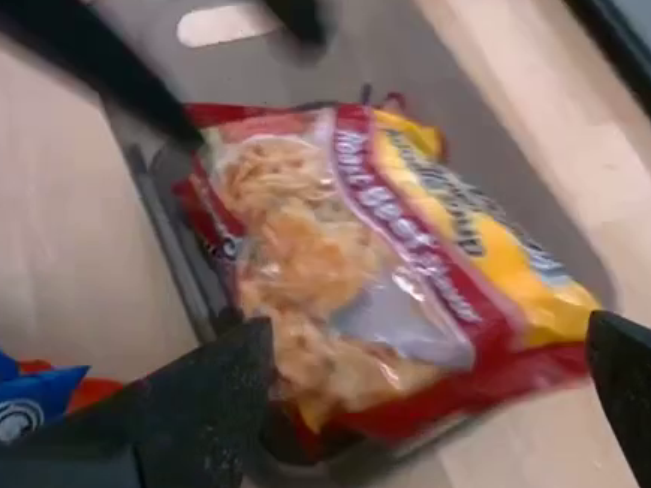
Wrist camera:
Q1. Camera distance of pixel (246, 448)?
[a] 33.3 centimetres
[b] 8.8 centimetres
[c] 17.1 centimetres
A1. [b]

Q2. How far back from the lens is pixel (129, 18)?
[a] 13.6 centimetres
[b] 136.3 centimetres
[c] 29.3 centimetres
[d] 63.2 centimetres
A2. [c]

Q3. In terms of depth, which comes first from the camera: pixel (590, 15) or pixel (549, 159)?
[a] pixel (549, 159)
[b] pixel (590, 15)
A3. [a]

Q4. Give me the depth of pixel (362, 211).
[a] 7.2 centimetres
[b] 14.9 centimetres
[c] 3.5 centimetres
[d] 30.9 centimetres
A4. [b]

